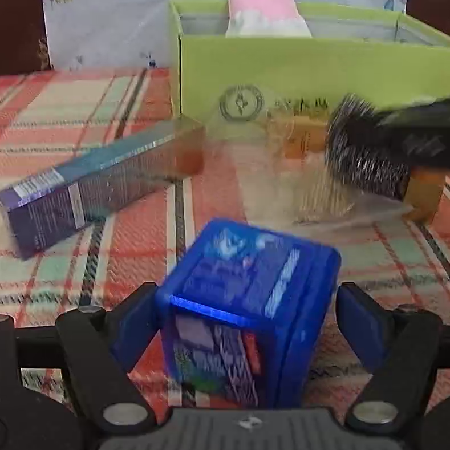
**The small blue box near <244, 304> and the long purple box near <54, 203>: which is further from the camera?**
The long purple box, it's more distant.

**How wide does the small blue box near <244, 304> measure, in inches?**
About 2.0 inches across.

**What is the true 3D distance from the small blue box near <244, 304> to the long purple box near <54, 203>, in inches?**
It comes to 5.5 inches.

